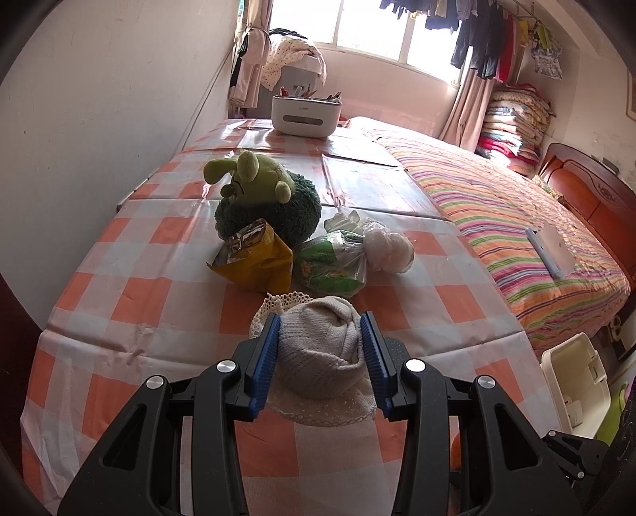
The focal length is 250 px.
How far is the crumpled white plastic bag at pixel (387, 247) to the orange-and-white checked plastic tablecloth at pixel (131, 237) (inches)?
11.8 in
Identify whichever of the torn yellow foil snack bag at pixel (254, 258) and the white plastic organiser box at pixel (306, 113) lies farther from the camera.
The white plastic organiser box
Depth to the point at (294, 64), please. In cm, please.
145.4 cm
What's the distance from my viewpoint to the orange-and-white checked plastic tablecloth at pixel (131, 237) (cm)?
24.2 cm
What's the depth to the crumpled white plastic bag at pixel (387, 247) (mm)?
209 mm
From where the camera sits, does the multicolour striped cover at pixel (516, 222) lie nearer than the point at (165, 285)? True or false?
False
